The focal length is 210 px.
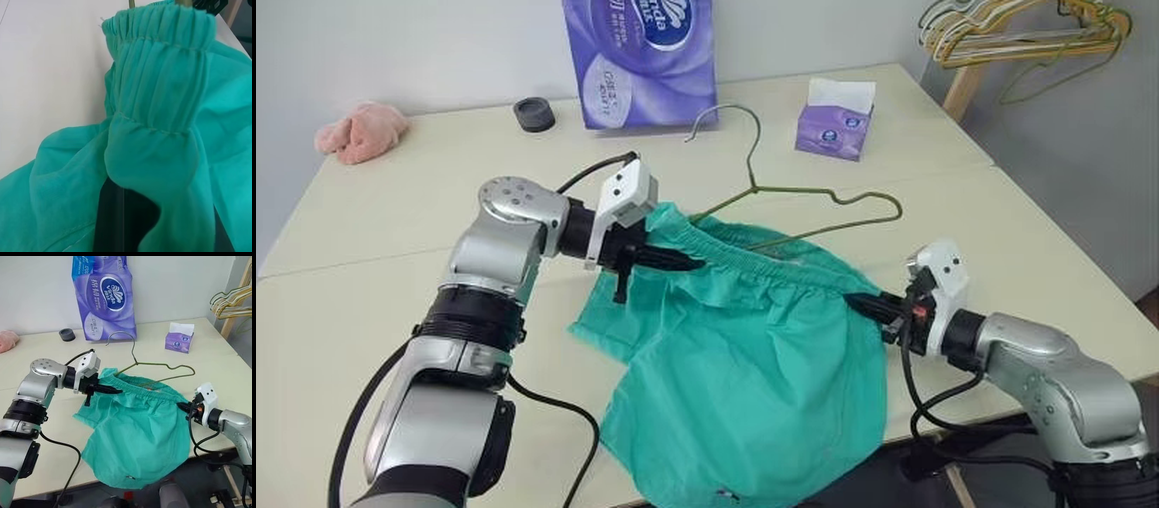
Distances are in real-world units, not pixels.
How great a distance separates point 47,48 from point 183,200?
31.0 centimetres

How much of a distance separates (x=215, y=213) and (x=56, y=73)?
26.2 cm

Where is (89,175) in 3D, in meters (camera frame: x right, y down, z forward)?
(-0.017, 0.023, 0.096)

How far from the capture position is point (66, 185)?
98 millimetres

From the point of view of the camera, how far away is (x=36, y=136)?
8.65 inches

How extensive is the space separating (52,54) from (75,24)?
83 mm

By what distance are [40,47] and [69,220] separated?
0.291 m

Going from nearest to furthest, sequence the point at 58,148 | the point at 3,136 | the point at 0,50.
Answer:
the point at 58,148
the point at 3,136
the point at 0,50

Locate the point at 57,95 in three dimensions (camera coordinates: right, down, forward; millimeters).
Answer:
(-83, -37, 252)

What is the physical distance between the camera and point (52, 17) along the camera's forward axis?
0.360m

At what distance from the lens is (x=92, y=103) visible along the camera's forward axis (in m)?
0.244

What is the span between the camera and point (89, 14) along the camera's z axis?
1.180ft

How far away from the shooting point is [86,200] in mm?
91

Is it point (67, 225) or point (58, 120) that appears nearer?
point (67, 225)

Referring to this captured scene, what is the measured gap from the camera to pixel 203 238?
0.196 ft

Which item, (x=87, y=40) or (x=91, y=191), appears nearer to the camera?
(x=91, y=191)

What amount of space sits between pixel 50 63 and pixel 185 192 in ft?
0.904

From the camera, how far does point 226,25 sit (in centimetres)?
33.1

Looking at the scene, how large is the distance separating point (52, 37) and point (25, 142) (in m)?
0.189

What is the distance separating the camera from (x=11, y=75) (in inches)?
10.91

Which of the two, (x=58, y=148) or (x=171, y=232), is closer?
(x=171, y=232)

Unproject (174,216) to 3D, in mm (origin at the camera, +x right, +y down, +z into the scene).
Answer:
(16, 30, 66)

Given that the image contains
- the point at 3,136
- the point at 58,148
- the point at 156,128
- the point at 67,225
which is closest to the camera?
the point at 156,128
